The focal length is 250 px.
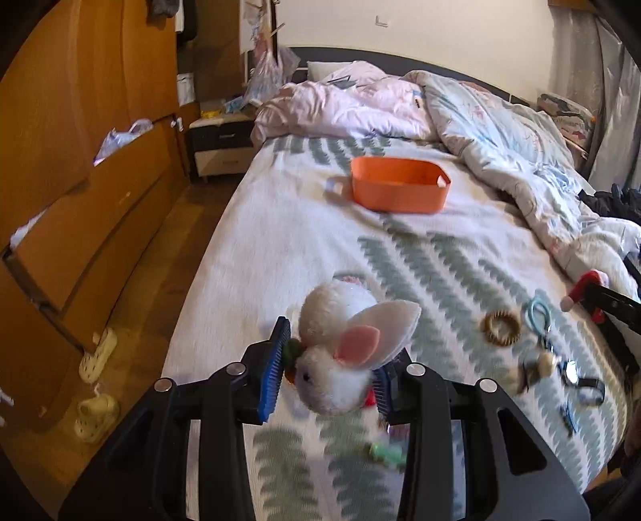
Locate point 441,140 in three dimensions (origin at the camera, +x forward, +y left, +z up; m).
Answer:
(0.854, -0.495, 0.500)

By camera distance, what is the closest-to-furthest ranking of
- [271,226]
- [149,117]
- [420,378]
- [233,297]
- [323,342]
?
[420,378], [323,342], [233,297], [271,226], [149,117]

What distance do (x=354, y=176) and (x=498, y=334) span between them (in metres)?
0.351

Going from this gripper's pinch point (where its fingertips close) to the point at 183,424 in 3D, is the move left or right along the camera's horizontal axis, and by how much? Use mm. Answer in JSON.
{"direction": "left", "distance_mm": 43}

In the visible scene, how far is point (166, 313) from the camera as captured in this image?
759mm

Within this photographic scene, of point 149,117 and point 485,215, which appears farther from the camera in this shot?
point 149,117

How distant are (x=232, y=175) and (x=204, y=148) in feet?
0.881

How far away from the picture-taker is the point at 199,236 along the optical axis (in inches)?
42.27

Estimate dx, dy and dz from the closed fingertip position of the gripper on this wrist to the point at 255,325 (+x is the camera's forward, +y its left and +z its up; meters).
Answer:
(0.137, 0.075, -0.038)

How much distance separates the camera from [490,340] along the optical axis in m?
0.248

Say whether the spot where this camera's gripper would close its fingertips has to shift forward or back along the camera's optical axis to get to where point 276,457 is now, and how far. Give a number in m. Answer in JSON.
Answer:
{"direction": "forward", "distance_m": 0.033}

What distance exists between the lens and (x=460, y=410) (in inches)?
2.27

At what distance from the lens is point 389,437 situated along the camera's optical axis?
183 mm

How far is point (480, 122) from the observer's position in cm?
84.9

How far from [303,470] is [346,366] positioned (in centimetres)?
16.4

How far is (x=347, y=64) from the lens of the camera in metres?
1.034

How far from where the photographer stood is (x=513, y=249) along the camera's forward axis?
1.257 ft

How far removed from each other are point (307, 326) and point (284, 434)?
15.5 cm

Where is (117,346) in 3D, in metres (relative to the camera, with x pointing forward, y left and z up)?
(0.620, 0.727, -0.303)

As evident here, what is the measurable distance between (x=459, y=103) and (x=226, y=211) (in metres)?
1.115

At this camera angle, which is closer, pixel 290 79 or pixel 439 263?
pixel 439 263

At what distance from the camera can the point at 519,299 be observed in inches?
11.00

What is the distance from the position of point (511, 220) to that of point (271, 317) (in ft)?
1.861

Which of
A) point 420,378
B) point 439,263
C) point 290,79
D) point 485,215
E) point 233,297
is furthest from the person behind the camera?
point 290,79

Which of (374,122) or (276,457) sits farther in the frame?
(374,122)

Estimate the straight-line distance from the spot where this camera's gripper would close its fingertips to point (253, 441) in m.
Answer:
0.148

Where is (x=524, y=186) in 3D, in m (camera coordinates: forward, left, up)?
(0.453, -0.516, 0.192)
